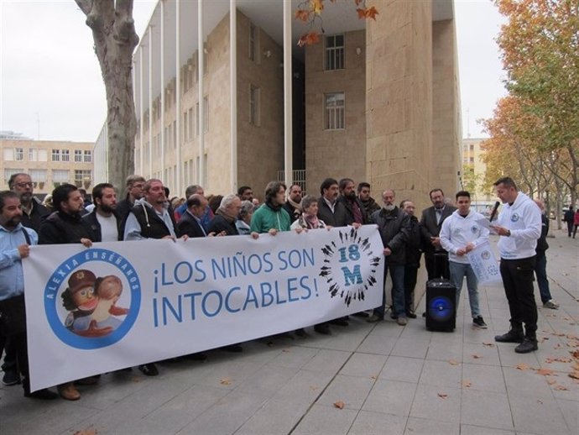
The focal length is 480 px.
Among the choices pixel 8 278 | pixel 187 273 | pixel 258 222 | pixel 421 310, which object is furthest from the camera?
pixel 421 310

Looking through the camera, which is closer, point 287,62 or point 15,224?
point 15,224

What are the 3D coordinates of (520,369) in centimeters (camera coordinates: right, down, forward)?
(246, 161, 507)

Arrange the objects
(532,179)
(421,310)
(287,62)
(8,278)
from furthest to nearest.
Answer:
(532,179), (287,62), (421,310), (8,278)

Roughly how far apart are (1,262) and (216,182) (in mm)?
22553

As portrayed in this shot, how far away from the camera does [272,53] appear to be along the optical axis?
2862 centimetres

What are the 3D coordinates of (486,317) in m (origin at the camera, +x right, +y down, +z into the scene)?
(3.14, 1.60, 7.61)

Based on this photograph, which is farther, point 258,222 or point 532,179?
point 532,179

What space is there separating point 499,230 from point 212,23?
25.3 m

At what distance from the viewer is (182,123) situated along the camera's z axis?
3438 cm

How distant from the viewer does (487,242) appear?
6762 mm

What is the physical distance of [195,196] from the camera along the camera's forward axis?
5.80 metres

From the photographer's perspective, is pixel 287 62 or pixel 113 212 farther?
pixel 287 62

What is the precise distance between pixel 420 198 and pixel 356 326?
349cm

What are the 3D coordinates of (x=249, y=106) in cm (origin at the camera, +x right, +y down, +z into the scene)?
(-219, -612, 2623)

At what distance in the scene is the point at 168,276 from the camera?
195 inches

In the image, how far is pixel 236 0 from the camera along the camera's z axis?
23859mm

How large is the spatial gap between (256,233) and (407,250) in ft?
8.89

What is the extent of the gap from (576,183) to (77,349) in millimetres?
29424

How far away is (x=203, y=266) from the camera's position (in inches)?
206

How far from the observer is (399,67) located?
28.7 ft

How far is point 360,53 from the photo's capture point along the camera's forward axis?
2741cm

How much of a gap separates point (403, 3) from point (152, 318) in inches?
285
